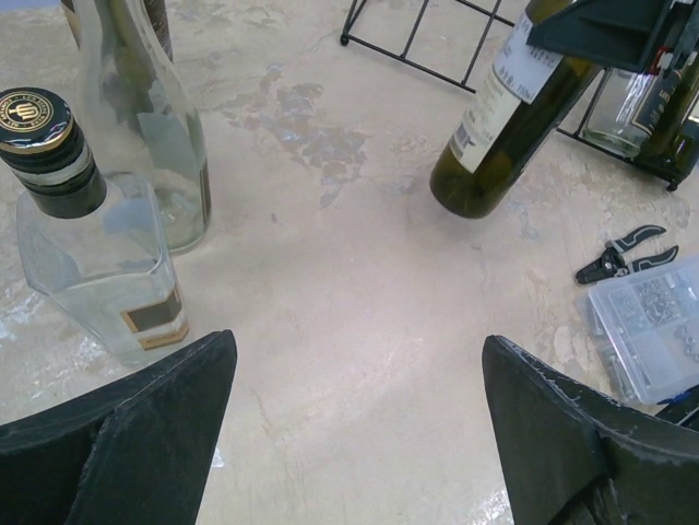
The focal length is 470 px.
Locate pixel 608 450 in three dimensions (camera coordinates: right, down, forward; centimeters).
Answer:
(3.8, 2.7, 6.6)

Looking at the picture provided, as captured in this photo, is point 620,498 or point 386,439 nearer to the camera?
point 620,498

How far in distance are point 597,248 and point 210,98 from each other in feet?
1.638

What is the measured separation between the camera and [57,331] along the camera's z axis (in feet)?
1.350

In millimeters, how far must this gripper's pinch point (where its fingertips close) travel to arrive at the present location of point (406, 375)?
326

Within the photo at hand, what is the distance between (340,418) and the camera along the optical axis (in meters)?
0.430

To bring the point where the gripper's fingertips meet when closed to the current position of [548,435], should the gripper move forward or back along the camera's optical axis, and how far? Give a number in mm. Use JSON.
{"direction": "back", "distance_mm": 60}

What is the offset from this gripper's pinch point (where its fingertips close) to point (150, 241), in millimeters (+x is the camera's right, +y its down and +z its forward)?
(-109, -36, 111)

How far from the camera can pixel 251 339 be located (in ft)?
1.451

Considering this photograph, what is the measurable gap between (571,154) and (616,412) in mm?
632

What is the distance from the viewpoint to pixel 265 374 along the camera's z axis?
43.2 centimetres

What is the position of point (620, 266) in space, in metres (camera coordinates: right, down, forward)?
(0.335, 0.005, 0.557)

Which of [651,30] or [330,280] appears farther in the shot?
[330,280]

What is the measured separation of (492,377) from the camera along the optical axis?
133 millimetres

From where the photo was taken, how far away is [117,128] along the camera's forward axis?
1.017ft

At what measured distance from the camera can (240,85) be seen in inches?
21.95

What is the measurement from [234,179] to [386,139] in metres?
0.188

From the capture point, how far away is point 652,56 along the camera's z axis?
28.9 centimetres

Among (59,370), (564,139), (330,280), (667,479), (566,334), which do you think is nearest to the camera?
(667,479)

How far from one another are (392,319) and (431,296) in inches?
2.07

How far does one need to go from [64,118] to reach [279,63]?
17.47 inches

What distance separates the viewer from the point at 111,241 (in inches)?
9.60

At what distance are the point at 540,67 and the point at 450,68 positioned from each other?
33.2 cm

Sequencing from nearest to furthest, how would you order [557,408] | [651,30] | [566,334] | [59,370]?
[557,408] → [651,30] → [59,370] → [566,334]

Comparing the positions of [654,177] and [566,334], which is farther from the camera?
[654,177]

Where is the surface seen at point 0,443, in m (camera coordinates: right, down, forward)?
(-0.050, 0.026, 0.070)

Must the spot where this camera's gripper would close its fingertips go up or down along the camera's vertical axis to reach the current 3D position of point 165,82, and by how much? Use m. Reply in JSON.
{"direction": "up", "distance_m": 0.140}
